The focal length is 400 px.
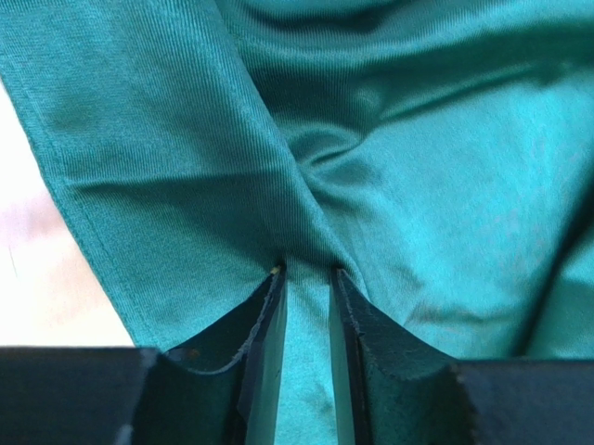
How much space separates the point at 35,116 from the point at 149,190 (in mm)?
36

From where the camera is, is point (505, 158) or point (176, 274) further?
point (505, 158)

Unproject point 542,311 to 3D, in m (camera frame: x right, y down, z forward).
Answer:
(0.131, 0.048, 0.207)

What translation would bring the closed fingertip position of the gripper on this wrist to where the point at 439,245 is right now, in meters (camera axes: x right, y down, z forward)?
(0.060, -0.010, 0.029)

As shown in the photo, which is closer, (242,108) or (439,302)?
(242,108)

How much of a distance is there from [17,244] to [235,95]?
0.077 m

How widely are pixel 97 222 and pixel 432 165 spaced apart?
0.417 ft

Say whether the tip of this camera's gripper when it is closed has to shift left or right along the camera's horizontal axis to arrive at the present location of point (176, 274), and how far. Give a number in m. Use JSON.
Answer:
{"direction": "left", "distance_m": 0.046}

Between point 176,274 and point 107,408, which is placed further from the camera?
point 176,274

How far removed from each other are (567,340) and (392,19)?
176 mm

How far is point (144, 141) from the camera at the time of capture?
126 millimetres

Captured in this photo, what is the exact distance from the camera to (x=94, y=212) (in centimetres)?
12.5

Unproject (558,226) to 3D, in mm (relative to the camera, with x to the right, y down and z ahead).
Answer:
(132, 2, 197)

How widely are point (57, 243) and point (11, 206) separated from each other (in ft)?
0.051

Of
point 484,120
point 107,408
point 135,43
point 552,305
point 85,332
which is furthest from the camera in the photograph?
point 552,305

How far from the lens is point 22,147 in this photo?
111 mm

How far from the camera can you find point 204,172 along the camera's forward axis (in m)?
0.132

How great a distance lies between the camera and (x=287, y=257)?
0.491ft

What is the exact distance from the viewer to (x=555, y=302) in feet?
0.668

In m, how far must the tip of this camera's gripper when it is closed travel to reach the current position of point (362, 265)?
0.028

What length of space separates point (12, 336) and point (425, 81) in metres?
0.166

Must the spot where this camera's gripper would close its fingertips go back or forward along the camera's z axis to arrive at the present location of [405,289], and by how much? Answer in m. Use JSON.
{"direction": "forward", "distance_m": 0.028}

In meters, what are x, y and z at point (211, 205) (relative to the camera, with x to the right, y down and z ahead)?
(-0.029, -0.006, 0.137)

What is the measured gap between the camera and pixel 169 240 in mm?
138

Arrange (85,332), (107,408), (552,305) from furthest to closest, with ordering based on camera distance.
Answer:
1. (552,305)
2. (85,332)
3. (107,408)

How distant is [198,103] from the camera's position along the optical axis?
123 millimetres

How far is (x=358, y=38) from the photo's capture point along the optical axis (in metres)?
0.135
